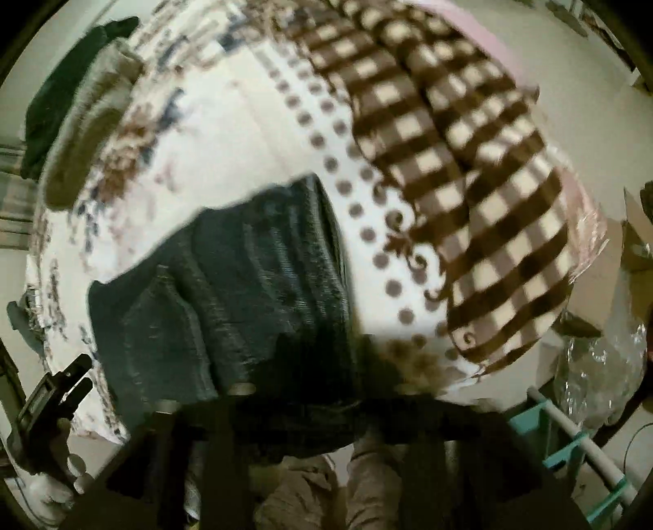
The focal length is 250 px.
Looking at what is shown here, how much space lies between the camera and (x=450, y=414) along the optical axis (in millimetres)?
61

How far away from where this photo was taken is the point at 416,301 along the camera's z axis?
148 mm

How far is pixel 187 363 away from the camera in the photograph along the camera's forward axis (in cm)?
16.6

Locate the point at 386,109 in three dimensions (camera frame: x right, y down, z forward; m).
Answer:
(0.040, -0.116, 0.146)

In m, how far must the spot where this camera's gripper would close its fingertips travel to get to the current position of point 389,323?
0.044

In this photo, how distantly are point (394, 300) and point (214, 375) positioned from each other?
13.5 centimetres

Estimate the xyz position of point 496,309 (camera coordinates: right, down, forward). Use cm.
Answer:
(10.3, 2.2, 12.9)

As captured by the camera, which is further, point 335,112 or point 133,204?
point 133,204

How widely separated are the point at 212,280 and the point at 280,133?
0.119 meters

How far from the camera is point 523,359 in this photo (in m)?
0.534

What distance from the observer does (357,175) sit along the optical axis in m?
0.157

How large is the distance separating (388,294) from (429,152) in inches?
3.89

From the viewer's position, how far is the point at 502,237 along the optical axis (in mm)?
124

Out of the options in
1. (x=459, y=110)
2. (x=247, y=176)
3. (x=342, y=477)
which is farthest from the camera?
(x=342, y=477)

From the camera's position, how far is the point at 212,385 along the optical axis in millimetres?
158

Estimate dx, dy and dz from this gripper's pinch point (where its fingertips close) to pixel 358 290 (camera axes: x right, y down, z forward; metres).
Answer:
(0.017, -0.026, 0.030)

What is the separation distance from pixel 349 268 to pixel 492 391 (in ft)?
2.278

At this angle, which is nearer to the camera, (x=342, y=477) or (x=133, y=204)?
(x=133, y=204)

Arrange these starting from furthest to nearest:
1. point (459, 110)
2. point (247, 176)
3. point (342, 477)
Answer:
point (342, 477), point (247, 176), point (459, 110)

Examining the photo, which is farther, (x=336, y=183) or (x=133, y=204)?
(x=133, y=204)

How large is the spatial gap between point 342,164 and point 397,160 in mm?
37

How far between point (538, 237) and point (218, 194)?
22.9 cm

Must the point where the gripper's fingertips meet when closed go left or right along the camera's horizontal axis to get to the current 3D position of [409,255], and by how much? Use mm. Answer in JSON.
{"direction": "right", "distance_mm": 48}

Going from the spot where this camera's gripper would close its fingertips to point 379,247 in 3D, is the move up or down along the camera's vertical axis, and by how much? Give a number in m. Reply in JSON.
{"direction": "up", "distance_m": 0.053}

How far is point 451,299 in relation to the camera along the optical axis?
0.465ft

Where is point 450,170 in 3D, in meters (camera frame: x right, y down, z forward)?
(0.079, -0.068, 0.141)

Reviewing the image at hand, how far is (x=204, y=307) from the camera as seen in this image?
0.164m
